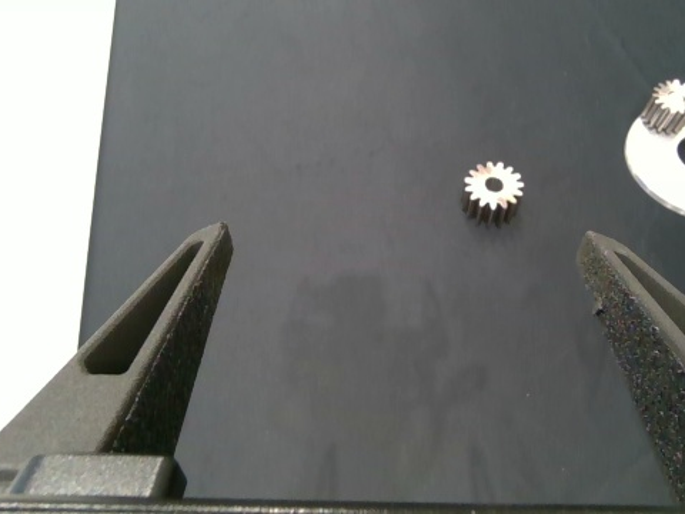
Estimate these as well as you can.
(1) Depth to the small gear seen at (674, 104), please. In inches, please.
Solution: approximately 16.1 inches
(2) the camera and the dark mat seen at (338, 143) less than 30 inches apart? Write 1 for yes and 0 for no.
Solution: 1
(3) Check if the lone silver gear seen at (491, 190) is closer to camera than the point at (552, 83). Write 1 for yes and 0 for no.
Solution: 1
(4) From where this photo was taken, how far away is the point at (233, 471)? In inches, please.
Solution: approximately 13.4 inches
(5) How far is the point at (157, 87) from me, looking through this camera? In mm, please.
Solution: approximately 544 millimeters
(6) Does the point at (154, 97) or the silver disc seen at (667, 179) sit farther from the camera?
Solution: the point at (154, 97)
